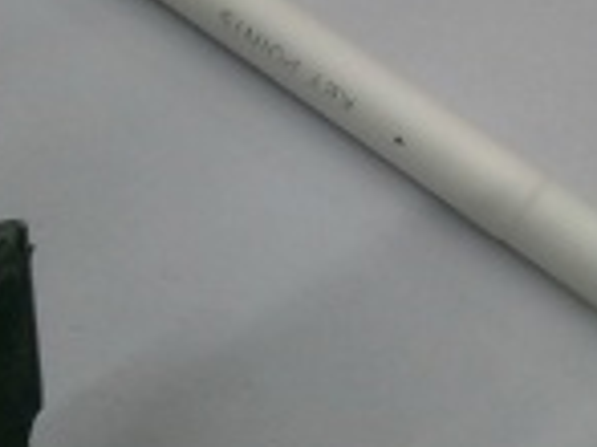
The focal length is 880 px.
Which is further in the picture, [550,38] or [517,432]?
[550,38]

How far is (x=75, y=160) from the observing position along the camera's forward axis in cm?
14.5

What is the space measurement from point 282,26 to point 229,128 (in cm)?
1.9

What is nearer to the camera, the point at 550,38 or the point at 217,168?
the point at 217,168

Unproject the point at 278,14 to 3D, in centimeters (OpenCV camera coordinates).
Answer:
(-0.4, -3.6, 15.0)

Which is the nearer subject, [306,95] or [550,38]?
[306,95]

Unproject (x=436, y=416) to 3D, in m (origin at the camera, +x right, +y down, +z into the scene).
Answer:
(0.021, 0.029, 0.133)

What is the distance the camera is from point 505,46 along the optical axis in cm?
16.8

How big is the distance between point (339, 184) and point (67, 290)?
0.05m

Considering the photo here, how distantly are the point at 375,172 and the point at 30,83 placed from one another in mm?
61

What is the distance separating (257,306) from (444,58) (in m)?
0.06

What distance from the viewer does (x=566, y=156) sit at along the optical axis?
0.16 metres

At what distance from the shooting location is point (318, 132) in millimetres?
153

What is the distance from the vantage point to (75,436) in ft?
0.41

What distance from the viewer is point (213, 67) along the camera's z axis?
0.16m

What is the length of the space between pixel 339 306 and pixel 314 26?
0.05 m

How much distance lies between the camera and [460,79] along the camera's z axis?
163mm

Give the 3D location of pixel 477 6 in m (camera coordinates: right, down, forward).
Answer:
(0.035, -0.042, 0.172)

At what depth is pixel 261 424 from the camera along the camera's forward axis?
12.9 cm

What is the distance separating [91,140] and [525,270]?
0.07 metres

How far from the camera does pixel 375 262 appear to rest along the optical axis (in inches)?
5.65
